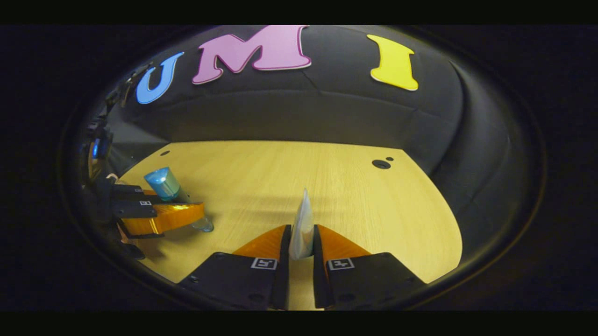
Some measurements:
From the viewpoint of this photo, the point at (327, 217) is 8.3 inches away.
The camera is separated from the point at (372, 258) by 2.6 inches.
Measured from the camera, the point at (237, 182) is 10.8 inches away.
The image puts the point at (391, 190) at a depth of 10.1 inches.
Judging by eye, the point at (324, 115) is 15.0 inches from the camera.
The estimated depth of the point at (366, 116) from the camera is 14.0 inches.
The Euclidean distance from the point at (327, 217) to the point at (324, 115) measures 13.1 inches.
